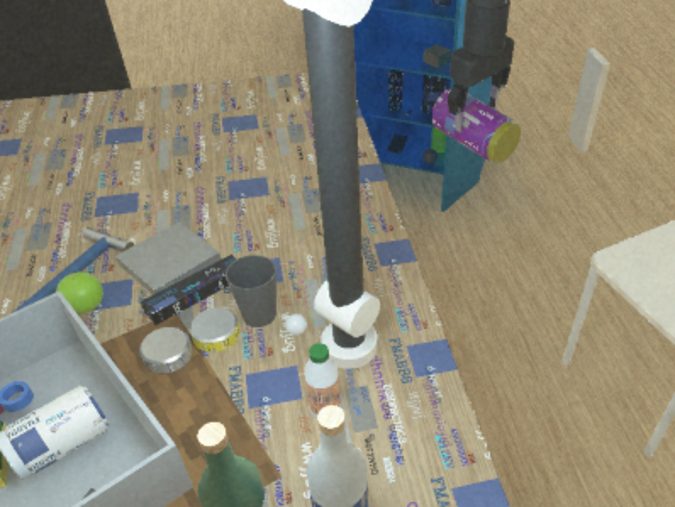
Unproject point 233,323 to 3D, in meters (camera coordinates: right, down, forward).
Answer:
(-0.187, 0.127, 1.207)

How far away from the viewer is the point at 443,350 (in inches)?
46.23

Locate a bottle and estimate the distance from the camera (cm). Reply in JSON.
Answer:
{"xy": [338, 489], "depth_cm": 77.9}

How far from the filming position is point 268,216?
1487 millimetres

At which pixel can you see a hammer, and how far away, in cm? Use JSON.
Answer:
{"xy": [82, 261], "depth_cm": 137.0}

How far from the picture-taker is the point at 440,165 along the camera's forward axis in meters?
2.869

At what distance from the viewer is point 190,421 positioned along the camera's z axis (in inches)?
43.17

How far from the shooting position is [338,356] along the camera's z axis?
1.137m

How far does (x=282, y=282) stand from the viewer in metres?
1.328

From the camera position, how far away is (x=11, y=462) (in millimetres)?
985

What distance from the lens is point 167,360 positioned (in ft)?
3.780

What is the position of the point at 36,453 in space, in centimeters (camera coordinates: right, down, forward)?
(-43.8, 29.5, 99.8)

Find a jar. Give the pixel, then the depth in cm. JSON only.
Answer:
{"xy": [479, 128], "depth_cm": 111.9}
